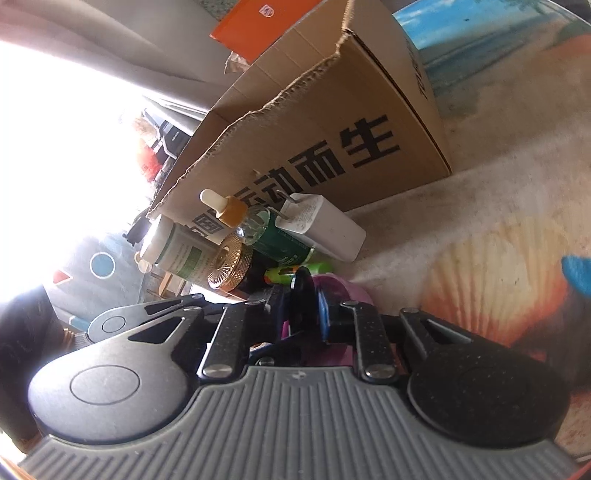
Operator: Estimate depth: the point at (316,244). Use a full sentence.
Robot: From the viewpoint of this photo, the point at (316,244) is 183 millimeters away.
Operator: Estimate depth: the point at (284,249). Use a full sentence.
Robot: From the viewpoint of this photo, the point at (284,249) is 214 millimeters away.
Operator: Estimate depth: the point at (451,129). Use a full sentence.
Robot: From the viewpoint of this photo, the point at (451,129) is 178 millimeters away.
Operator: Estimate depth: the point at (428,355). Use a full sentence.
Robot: From the viewpoint of this photo, the point at (428,355) is 60 millimeters away.
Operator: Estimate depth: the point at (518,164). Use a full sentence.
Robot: From the viewpoint of this photo, the point at (518,164) is 126 millimeters away.
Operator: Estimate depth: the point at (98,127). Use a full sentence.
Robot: From the viewpoint of this photo, the point at (98,127) is 1871 millimeters away.
